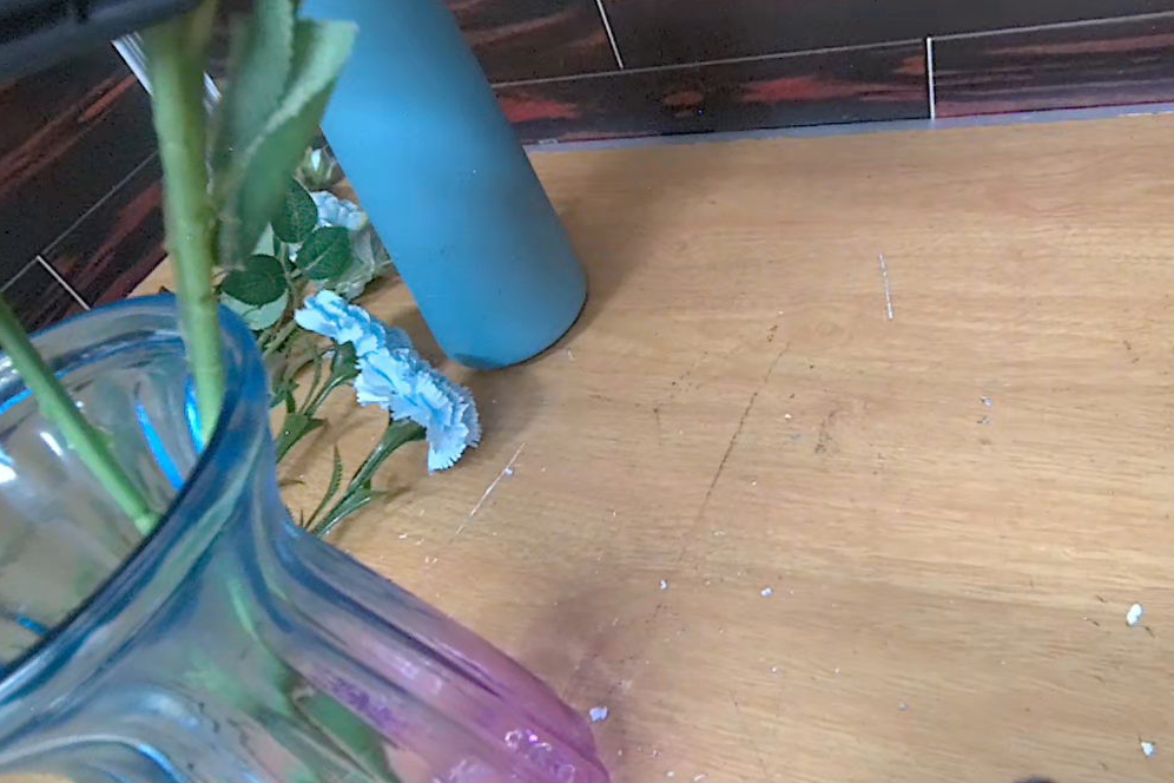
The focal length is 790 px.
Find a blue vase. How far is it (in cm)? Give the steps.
Location: (422, 137)
Opposite edges: (354, 185), (497, 106)
Size in pixels = sqrt((497 - 354)^2 + (185 - 106)^2) = 163 px
Actual size: about 8.3 cm
Depth = focal length * actual size / size in pixels = 790 * 8.3 / 163 = 40.2 cm
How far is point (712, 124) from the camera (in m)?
0.606
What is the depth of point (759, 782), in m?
0.287
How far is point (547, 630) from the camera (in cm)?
35.1
